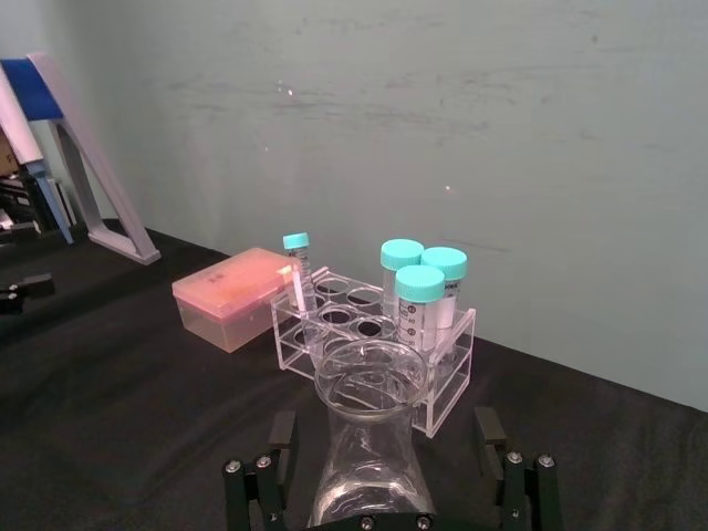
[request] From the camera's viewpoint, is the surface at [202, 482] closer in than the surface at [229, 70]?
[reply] Yes
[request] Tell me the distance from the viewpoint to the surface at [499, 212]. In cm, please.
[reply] 66.3 cm
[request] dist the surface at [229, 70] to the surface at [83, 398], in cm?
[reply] 70.4 cm
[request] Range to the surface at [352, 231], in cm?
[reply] 85.3 cm
